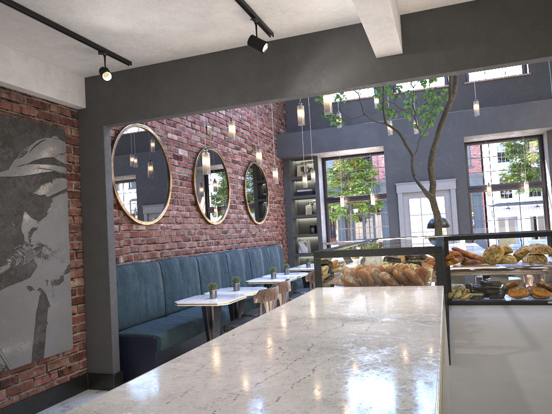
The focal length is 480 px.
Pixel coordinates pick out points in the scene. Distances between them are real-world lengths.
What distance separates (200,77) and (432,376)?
3.89 m

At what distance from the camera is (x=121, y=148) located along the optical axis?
17.3ft

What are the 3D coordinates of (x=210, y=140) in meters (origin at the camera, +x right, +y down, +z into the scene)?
(-1.01, -1.09, 7.37)

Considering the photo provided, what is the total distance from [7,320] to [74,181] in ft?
4.69

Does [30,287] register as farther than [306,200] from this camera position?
No

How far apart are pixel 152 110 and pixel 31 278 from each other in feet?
5.87

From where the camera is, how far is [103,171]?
4.56 metres

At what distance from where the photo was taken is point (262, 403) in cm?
67

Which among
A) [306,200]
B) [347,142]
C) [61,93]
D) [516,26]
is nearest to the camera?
[516,26]

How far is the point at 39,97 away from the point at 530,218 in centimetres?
878

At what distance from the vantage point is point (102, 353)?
4521mm

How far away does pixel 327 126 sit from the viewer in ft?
35.2

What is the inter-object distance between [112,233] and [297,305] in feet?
11.4

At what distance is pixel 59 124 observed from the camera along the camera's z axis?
175 inches

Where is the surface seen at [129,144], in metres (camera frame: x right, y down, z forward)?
(-1.65, -0.75, 5.40)

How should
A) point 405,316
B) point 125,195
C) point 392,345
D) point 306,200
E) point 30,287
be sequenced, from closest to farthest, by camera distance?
point 392,345 < point 405,316 < point 30,287 < point 125,195 < point 306,200

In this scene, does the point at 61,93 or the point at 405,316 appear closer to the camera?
the point at 405,316

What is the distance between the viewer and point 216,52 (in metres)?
4.19

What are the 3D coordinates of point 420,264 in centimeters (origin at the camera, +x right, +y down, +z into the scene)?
(56, 21, 185)

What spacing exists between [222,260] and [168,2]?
438 centimetres

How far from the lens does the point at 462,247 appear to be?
3.11 m

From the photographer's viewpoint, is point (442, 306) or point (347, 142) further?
point (347, 142)

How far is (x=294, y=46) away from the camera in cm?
395
